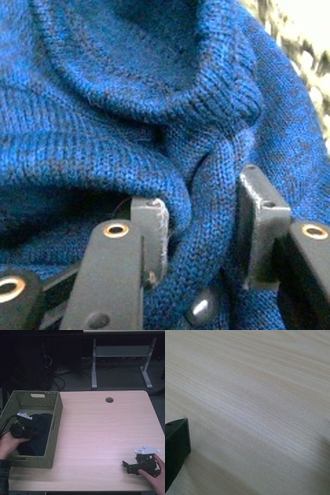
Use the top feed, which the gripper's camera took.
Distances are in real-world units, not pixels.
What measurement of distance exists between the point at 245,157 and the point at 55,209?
0.060 m

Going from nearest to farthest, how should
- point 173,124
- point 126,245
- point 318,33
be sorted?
point 126,245
point 173,124
point 318,33

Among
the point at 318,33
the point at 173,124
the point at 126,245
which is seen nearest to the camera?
the point at 126,245

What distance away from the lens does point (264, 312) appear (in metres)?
0.085

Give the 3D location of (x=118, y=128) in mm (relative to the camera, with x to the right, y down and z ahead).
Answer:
(-14, -11, 91)

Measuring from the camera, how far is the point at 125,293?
0.174ft

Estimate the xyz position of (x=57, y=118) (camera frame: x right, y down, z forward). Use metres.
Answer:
(-0.031, -0.013, 0.087)

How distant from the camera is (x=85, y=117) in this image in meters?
0.090

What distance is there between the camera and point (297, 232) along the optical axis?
2.68 inches

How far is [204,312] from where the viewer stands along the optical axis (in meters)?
0.085

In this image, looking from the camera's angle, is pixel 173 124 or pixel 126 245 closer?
pixel 126 245

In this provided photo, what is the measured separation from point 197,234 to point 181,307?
0.020 meters

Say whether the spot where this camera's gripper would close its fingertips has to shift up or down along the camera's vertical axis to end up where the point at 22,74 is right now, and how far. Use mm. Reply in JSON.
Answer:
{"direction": "up", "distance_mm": 34}

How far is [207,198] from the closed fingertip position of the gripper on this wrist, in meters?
0.025

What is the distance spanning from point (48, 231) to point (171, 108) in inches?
2.08

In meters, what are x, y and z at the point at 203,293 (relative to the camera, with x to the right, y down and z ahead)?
(0.011, 0.037, 0.086)

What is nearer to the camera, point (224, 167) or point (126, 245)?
point (126, 245)

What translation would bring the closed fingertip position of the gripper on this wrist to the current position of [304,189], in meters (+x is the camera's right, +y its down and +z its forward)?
(0.035, 0.000, -0.015)

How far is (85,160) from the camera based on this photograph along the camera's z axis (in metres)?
0.080

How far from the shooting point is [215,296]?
88mm

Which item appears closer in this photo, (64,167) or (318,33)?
(64,167)

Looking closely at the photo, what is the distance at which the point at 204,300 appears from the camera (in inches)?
3.38

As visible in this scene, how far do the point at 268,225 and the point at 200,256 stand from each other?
0.070 ft

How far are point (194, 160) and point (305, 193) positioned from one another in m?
0.040

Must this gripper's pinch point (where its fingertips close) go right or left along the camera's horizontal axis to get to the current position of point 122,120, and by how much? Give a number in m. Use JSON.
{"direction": "left", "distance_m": 0.024}

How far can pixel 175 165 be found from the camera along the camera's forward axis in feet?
0.301

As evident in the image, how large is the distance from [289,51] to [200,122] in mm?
62
